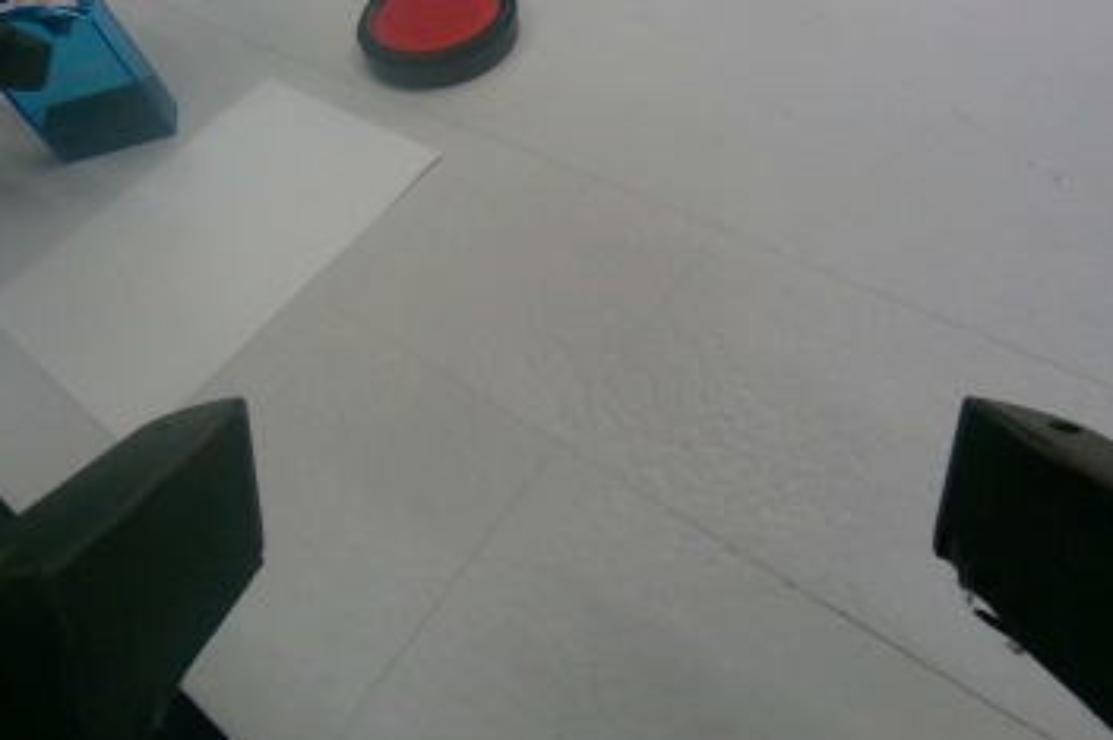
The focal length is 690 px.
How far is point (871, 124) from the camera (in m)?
0.24
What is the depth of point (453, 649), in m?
0.17
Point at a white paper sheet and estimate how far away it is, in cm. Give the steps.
Pixel: (131, 311)
Opposite edges: (55, 377), (353, 117)
Size in the image = sqrt((353 - 55)^2 + (377 - 117)^2) = 395 px
Physical size ≈ 14.6 cm
Distance = focal length * physical size / size in the image = 690 * 14.6 / 395 = 25.5 cm
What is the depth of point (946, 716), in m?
0.15
